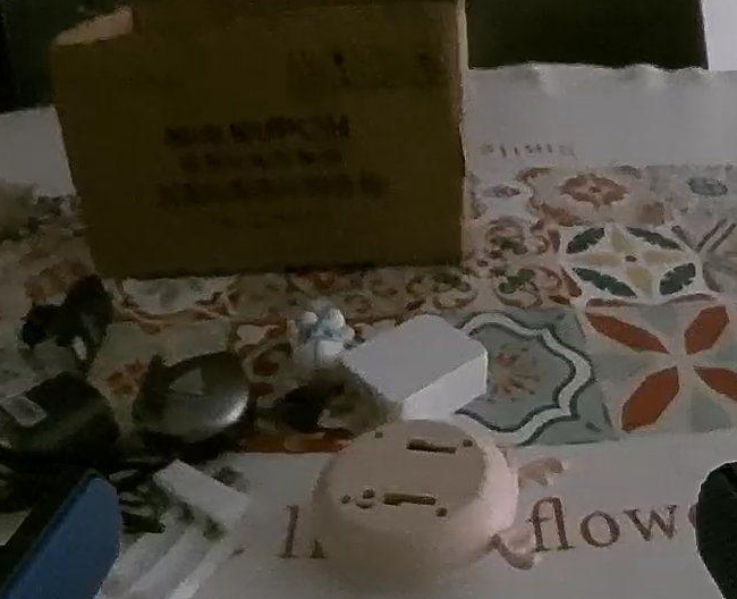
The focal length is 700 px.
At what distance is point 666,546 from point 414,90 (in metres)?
0.238

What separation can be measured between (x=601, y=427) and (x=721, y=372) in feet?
0.243

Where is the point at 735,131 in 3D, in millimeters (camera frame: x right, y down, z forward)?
(335, -152, 565)

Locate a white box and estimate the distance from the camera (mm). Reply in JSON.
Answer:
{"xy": [418, 364], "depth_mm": 296}

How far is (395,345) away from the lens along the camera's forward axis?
30.9 centimetres

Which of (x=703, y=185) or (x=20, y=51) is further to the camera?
(x=20, y=51)

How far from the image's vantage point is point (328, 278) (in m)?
0.400

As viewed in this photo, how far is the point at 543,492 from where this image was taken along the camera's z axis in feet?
0.851

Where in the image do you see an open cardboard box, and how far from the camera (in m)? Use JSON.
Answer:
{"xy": [270, 128], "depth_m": 0.349}

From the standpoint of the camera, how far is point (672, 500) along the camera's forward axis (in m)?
0.246

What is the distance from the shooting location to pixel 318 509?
23.1 centimetres

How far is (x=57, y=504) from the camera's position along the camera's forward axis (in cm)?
9.6

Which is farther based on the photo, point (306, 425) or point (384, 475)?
point (306, 425)

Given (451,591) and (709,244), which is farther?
(709,244)

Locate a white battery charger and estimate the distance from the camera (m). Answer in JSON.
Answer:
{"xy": [172, 549], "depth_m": 0.241}

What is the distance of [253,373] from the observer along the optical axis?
337mm

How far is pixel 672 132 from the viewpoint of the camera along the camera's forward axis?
0.567m

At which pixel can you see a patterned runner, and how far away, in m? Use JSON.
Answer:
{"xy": [736, 284], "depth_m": 0.363}

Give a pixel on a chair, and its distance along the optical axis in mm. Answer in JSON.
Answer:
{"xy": [581, 15], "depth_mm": 875}

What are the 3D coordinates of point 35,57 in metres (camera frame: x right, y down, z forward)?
(-0.930, -0.657, 1.700)

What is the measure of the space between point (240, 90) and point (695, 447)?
27.2cm

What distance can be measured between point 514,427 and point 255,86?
8.08 inches

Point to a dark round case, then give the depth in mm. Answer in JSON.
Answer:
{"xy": [192, 390], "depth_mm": 286}
